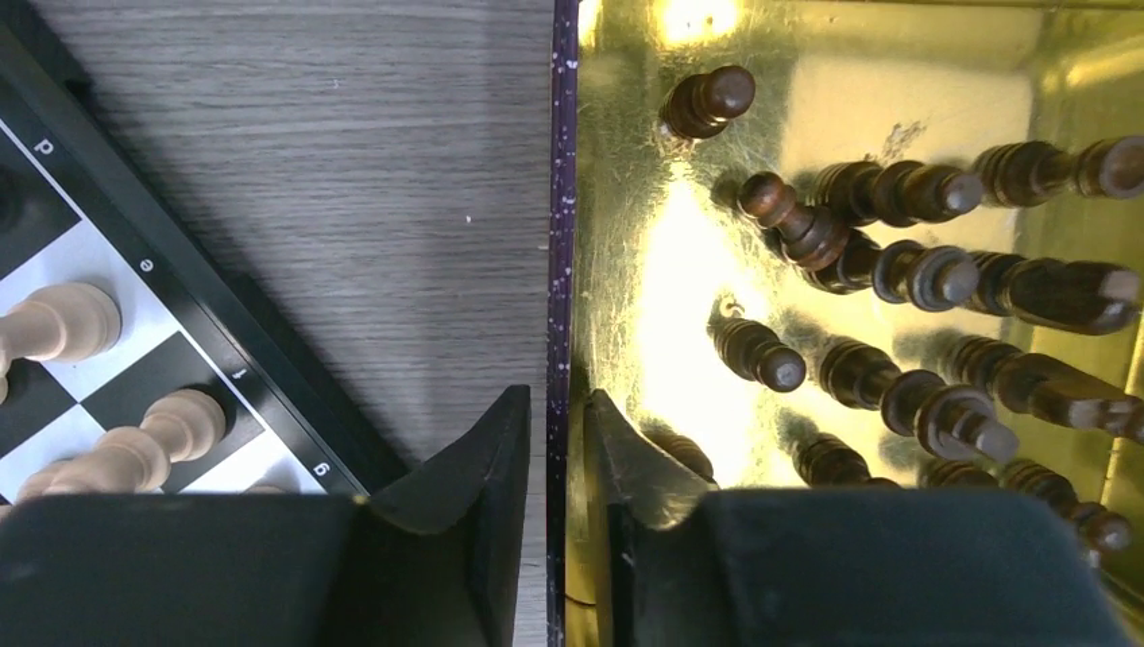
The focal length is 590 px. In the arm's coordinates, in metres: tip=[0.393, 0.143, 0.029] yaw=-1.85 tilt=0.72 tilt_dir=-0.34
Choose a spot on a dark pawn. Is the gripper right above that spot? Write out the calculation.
Dark pawn: pixel (712, 97)
Going straight down, the gripper lands at: (553, 401)
Offset right in the image ≈ 0.032 m
Offset up in the image ≈ 0.069 m
Image right, in the arm's axes = (cos(yaw), sin(yaw)) = (cos(-1.85), sin(-1.85)) = (-0.276, -0.961)
Image up, in the arm's axes = (-sin(yaw), cos(yaw)) = (0.961, -0.276)
Move = offset right * image right + offset up * image up = 0.032 * (-0.276, -0.961) + 0.069 * (0.961, -0.276) = (0.057, -0.050) m
Target = tip + move = (0.393, 0.143) + (0.057, -0.050) = (0.450, 0.093) m
Length of the move = sqrt(0.057^2 + (-0.050)^2) = 0.076 m
Lined up (within 0.02 m)? 0.076 >= 0.02, so no
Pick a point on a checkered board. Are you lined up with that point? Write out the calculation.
Checkered board: pixel (77, 236)
Going straight down, the gripper lands at: (553, 401)
Offset right in the image ≈ -0.109 m
Offset up in the image ≈ 0.042 m
Image right, in the arm's axes = (cos(yaw), sin(yaw)) = (cos(-1.85), sin(-1.85)) = (-0.276, -0.961)
Image up, in the arm's axes = (-sin(yaw), cos(yaw)) = (0.961, -0.276)
Move = offset right * image right + offset up * image up = -0.109 * (-0.276, -0.961) + 0.042 * (0.961, -0.276) = (0.070, 0.093) m
Target = tip + move = (0.393, 0.143) + (0.070, 0.093) = (0.463, 0.236) m
Length of the move = sqrt(0.070^2 + 0.093^2) = 0.116 m
Lined up (within 0.02 m)? 0.116 >= 0.02, so no
